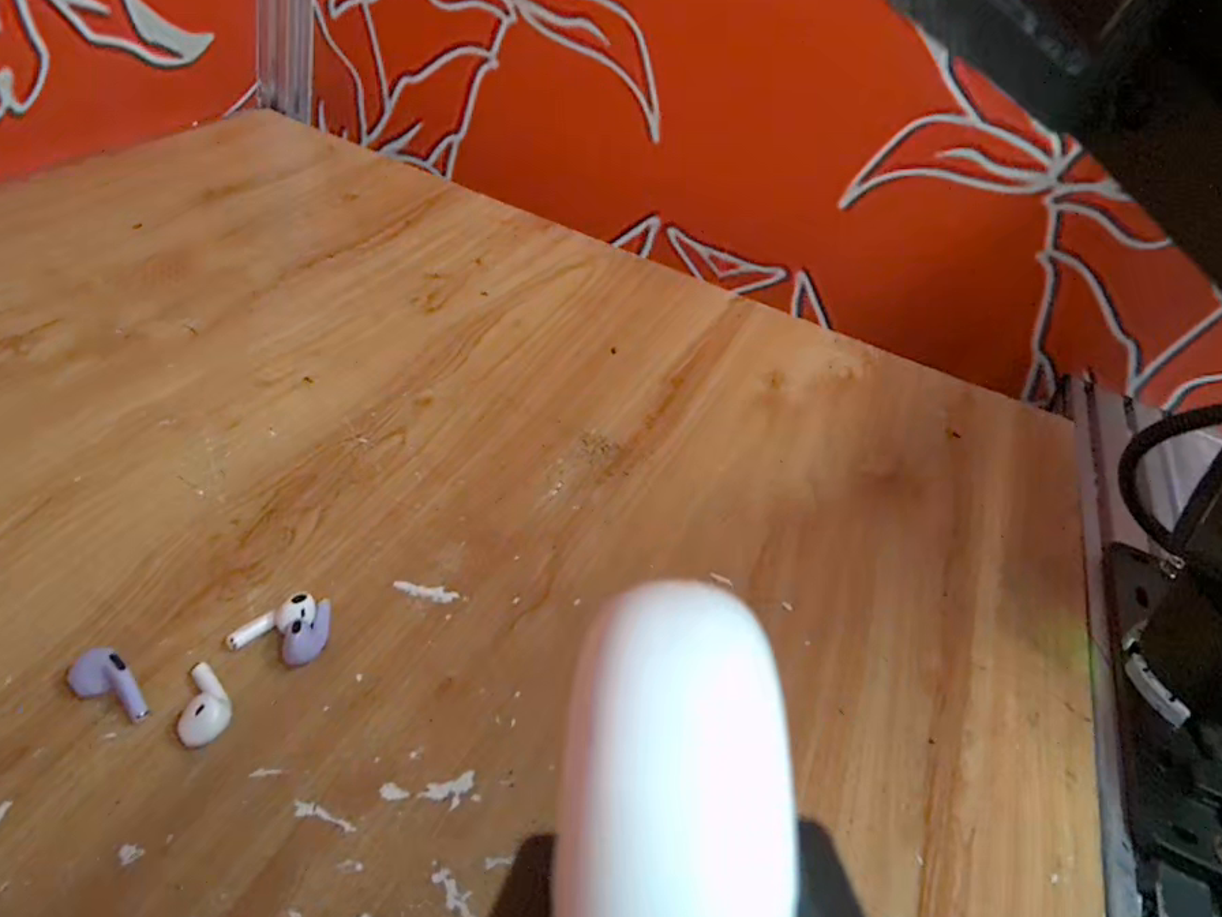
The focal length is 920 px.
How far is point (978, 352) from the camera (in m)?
0.748
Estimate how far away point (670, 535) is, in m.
0.466
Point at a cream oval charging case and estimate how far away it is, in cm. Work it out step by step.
Pixel: (674, 864)
Endpoints: (553, 887), (797, 887)
Apparent size = 797 - 553 = 244 px
Physical size ≈ 1.9 cm
Depth = focal length · physical size / apparent size = 920 · 1.9 / 244 = 7.2 cm
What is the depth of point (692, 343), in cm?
63.3
